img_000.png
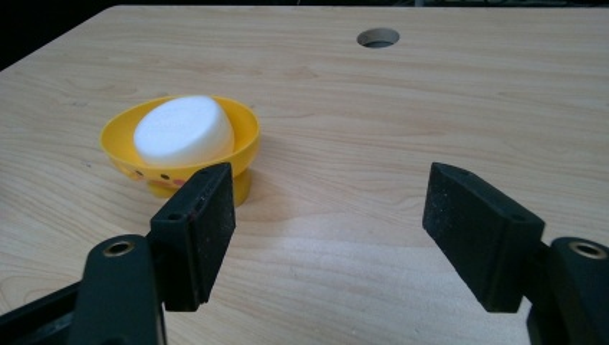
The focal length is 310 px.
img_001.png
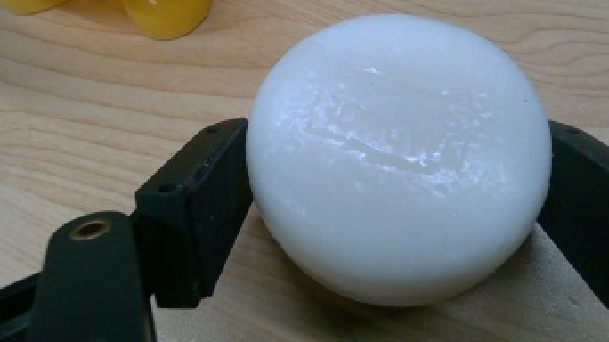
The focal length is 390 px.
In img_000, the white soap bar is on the left.
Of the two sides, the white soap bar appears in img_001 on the right.
